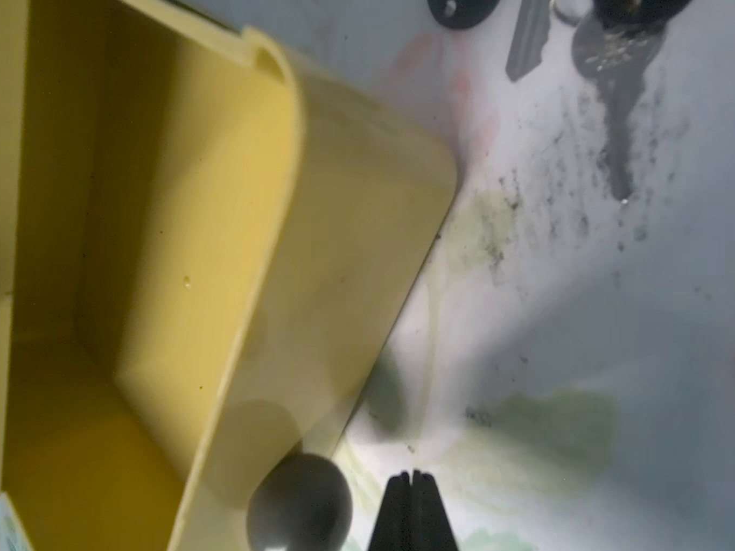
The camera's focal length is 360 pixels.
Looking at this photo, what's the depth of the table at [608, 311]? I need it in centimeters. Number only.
8.4
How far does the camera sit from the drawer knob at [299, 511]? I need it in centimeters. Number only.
9.5
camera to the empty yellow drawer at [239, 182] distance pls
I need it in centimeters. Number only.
14.4
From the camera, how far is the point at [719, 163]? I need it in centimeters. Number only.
6.9
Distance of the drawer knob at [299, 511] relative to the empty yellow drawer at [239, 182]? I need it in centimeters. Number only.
10.7
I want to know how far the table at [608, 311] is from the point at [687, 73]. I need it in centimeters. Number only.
5.1
